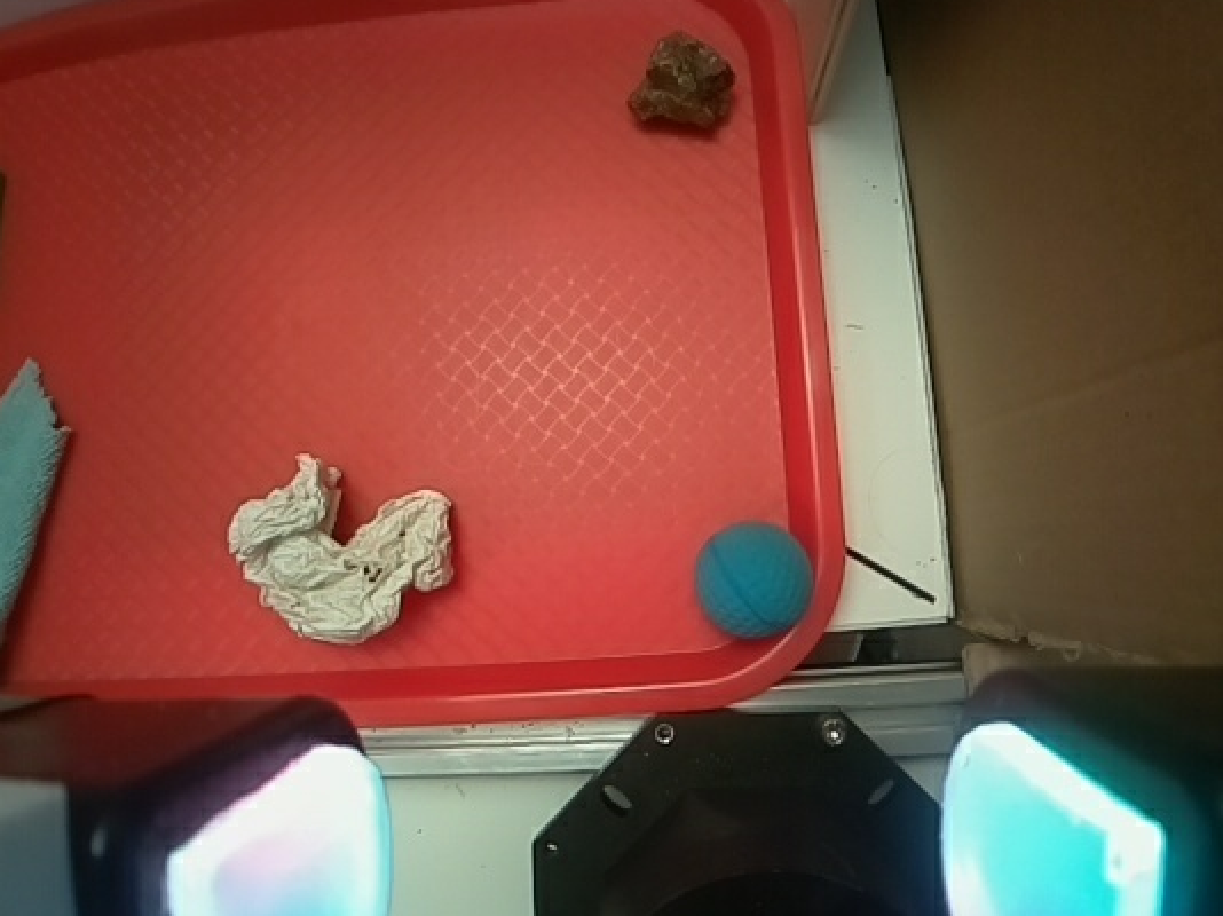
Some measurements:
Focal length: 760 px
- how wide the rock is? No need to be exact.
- about 37 millimetres
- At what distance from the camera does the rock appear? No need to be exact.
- about 290 millimetres
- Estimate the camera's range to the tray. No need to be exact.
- about 291 millimetres
